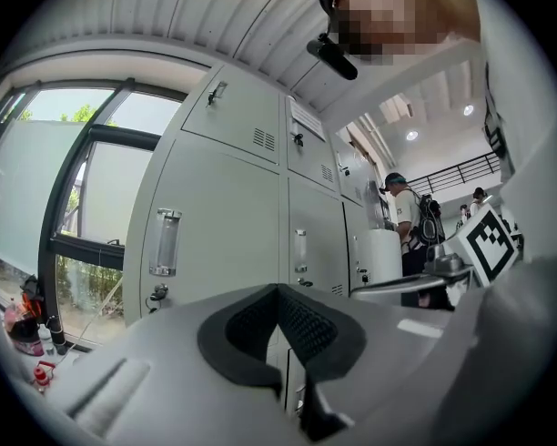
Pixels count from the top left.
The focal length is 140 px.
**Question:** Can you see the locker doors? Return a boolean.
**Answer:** True

